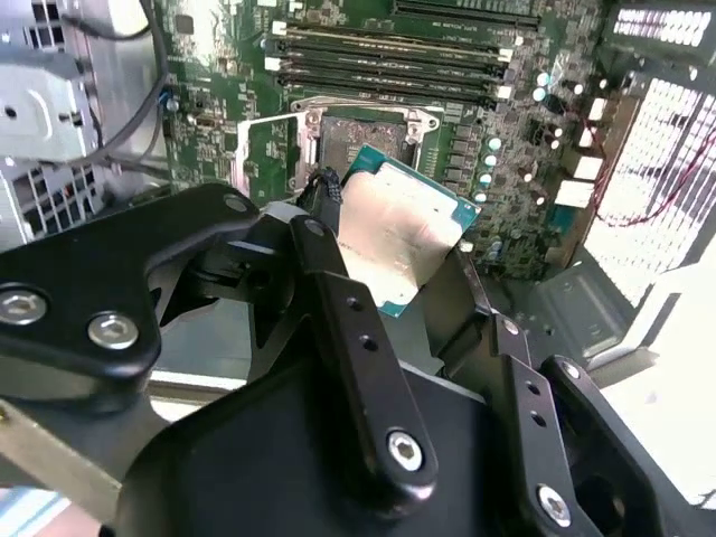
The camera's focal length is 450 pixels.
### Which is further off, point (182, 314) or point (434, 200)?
Point (434, 200).

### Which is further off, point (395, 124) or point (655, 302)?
Point (395, 124).

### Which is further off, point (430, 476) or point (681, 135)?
Point (681, 135).

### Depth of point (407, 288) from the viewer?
16.6cm.

